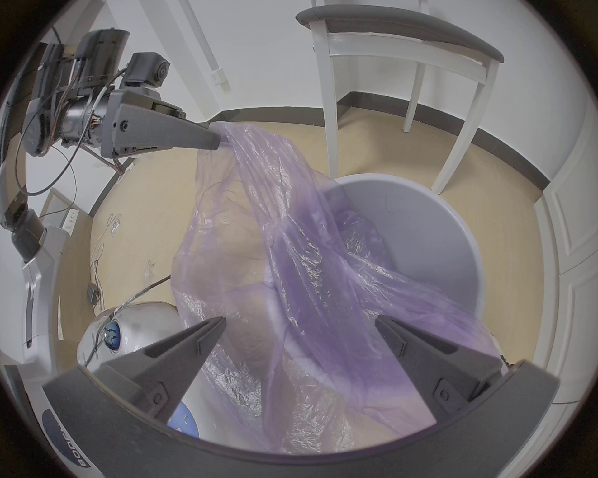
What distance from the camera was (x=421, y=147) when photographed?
50.3cm

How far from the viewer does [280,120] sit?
735mm

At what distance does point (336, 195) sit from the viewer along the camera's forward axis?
194mm

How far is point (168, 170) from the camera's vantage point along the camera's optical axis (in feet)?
2.691

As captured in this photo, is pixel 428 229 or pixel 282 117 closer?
pixel 428 229

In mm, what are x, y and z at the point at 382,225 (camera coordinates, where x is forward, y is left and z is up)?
(236, -131, 22)

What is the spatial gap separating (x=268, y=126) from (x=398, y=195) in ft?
2.805

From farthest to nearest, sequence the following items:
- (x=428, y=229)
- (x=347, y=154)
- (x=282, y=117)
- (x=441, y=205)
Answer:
1. (x=282, y=117)
2. (x=347, y=154)
3. (x=428, y=229)
4. (x=441, y=205)

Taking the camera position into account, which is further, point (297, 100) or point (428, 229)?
point (297, 100)

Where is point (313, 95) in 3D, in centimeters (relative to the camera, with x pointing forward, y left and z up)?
(53.9, -6.0, 60.7)

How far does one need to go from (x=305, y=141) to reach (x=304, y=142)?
1.1 centimetres

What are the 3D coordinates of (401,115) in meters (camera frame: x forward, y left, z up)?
(0.613, -0.528, 0.635)

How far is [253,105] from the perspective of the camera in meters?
0.726

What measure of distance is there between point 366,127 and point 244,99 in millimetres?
685

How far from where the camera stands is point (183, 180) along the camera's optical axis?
28.07 inches

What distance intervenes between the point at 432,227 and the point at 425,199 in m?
0.038

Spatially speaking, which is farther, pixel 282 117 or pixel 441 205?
pixel 282 117

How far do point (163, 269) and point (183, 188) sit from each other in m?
0.410

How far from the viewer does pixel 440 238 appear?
16.0 cm

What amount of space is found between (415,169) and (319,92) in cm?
48.9

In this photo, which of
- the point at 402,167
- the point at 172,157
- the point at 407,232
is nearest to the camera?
the point at 407,232

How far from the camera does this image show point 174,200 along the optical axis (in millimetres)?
654

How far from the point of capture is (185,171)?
2.455 feet
